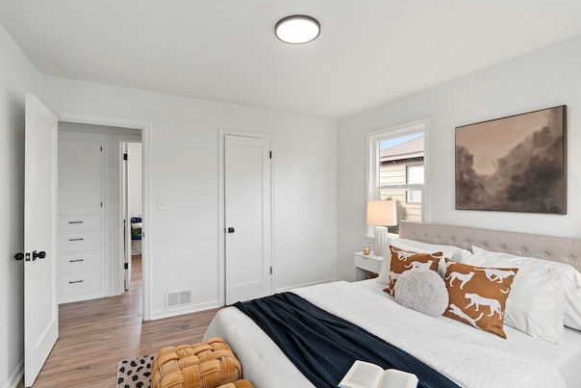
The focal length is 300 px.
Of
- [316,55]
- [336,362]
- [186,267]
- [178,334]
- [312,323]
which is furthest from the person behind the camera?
[186,267]

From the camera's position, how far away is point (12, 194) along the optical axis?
2148 millimetres

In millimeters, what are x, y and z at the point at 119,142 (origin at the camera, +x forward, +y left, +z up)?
(4058, 2314, 690)

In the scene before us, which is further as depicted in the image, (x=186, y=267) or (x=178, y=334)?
(x=186, y=267)

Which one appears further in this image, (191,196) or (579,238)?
(191,196)

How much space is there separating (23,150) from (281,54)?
2173mm

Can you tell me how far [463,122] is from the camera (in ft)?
9.26

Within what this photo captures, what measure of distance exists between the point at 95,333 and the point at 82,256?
1330 mm

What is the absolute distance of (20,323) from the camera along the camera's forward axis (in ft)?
7.43

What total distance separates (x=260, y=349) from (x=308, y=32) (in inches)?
77.6

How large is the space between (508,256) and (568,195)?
1.88ft

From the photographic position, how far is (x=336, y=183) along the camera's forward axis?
4.51 metres

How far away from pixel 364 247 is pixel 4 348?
11.0 ft

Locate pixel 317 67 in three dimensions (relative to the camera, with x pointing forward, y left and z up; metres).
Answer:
(2.64, -0.24, 1.10)

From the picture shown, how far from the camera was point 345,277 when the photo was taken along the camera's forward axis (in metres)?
4.36

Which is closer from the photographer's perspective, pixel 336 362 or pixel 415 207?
pixel 336 362

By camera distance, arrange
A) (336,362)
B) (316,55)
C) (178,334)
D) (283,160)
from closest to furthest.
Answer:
(336,362) < (316,55) < (178,334) < (283,160)

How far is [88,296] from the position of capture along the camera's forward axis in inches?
154

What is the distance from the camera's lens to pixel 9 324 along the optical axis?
206 centimetres

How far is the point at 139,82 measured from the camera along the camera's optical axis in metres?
2.96

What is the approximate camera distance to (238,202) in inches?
148

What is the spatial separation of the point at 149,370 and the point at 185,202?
5.56ft

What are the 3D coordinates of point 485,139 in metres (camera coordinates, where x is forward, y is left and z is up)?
(2.63, -1.66, 0.47)
